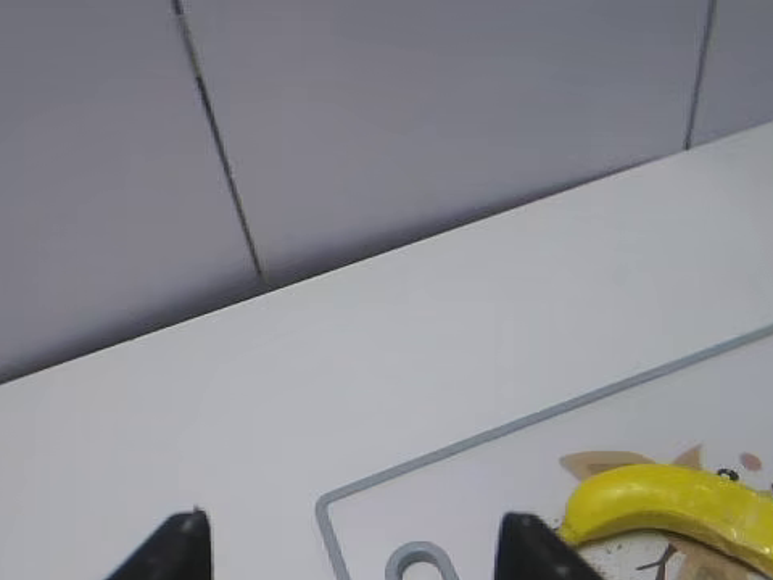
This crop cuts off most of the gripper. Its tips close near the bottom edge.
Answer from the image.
the banana lateral offset from jaws (metres) = 0.20 to the right
fingertip plane to the banana (metres) = 0.28
